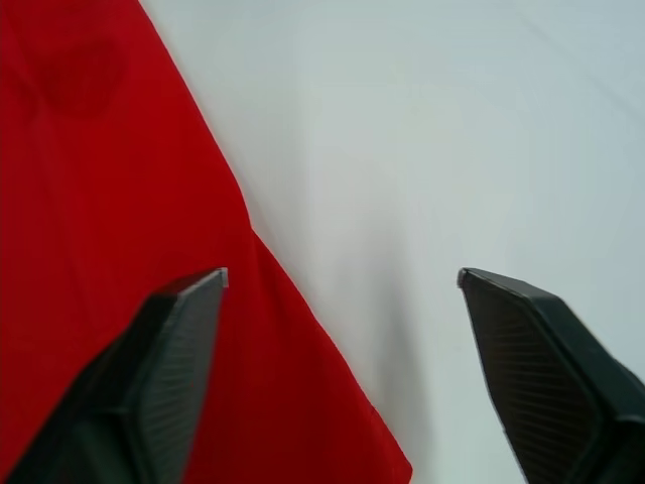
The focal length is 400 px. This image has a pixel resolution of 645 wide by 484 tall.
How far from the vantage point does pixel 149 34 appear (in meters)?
0.175

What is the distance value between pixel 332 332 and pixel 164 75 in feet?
0.427

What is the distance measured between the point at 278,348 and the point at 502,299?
0.074 m

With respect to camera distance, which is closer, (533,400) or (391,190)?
(533,400)

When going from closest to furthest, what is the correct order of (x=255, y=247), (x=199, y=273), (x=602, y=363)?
(x=602, y=363) → (x=199, y=273) → (x=255, y=247)

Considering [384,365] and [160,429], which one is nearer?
[160,429]

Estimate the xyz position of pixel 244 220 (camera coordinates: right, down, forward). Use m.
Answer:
(-0.029, -0.007, 0.148)

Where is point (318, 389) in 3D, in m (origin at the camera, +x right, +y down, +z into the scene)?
(-0.001, 0.047, 0.122)

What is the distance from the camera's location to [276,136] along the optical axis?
0.163 metres

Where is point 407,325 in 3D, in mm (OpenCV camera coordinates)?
(29, 30, 138)

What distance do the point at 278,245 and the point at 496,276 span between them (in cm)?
8.0

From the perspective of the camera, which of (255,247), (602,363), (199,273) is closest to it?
(602,363)

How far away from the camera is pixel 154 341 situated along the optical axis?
0.062 m

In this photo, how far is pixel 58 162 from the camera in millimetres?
153

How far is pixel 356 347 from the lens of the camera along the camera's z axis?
13.4 cm

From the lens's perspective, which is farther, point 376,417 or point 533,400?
point 376,417

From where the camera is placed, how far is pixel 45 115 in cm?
15.6

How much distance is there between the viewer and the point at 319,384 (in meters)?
0.123

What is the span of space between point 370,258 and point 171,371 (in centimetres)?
9.5

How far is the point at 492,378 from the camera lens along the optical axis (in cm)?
8.4

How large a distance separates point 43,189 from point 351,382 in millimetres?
133

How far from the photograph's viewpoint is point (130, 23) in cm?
17.4

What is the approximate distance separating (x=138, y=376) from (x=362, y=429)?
0.266 feet
